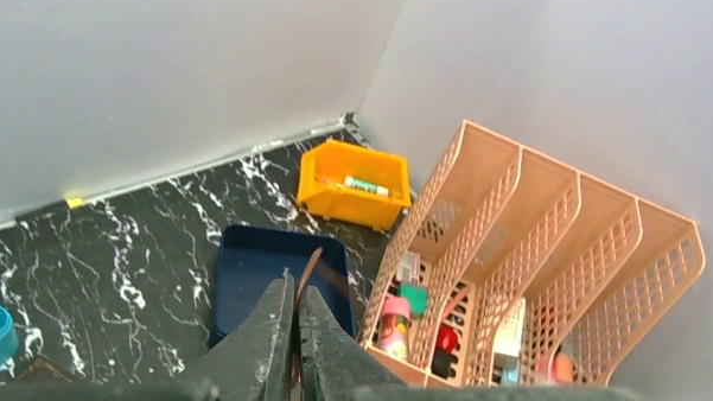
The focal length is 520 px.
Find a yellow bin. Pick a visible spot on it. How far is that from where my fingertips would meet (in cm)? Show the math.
Where the fingertips would meet: pixel (294, 287), depth ≈ 14.9 cm
Yellow bin: pixel (338, 160), depth ≈ 91.7 cm
Ahead = object depth − fingertip depth = 91.7 − 14.9 = 76.8 cm
Right of the fingertips ≈ 6.6 cm
Down from the fingertips ≈ -13.3 cm
Straight-line distance = √(ahead² + right² + down²) = √(76.8² + 6.6² + (-13.3)²) = 78.2 cm
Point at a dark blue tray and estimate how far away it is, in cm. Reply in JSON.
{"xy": [261, 250], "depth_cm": 79.2}
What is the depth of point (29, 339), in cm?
62.2
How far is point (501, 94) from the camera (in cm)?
82.0
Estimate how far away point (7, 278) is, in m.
0.667
